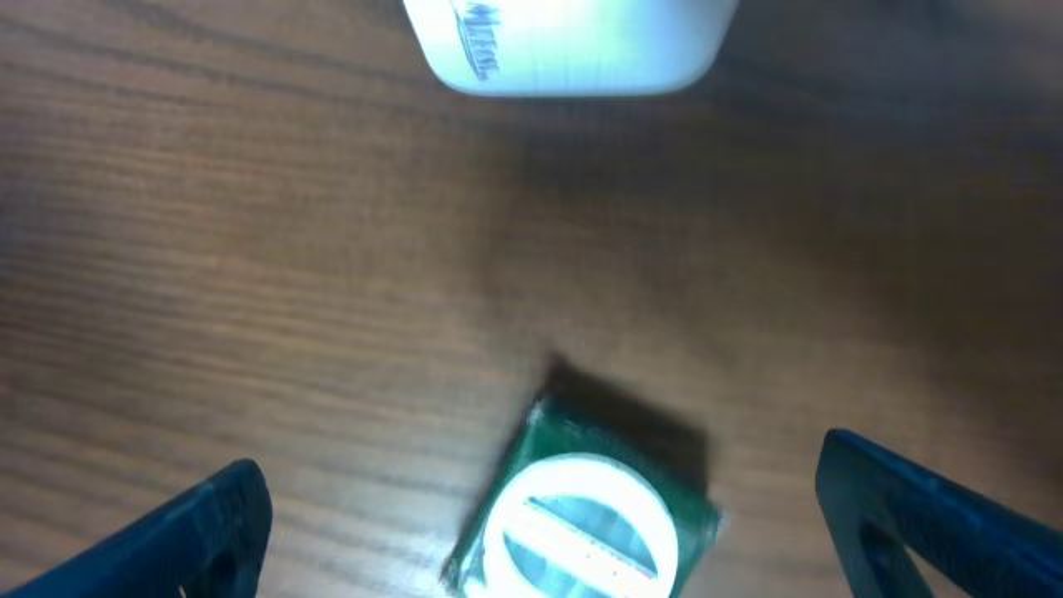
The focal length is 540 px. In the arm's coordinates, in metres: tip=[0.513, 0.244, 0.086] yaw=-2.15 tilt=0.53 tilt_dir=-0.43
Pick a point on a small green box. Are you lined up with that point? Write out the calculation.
Small green box: pixel (592, 529)
Where the gripper would land: (546, 434)
Gap right in the picture ≈ 0.013 m
Gap up in the picture ≈ -0.026 m
Picture right, in the arm's axes = (cos(yaw), sin(yaw)) = (cos(-2.15), sin(-2.15)) = (-0.547, -0.837)
Picture up, in the arm's axes = (-sin(yaw), cos(yaw)) = (0.837, -0.547)
Move = gap right × picture right + gap up × picture up = 0.013 × (-0.547, -0.837) + (-0.026) × (0.837, -0.547) = (-0.029, 0.003) m
New position = tip + move = (0.513, 0.244) + (-0.029, 0.003) = (0.484, 0.247) m
Length of the move = √((-0.029)² + 0.003²) = 0.029 m
Lined up (within 0.02 m)? 0.029 ≥ 0.02, so no
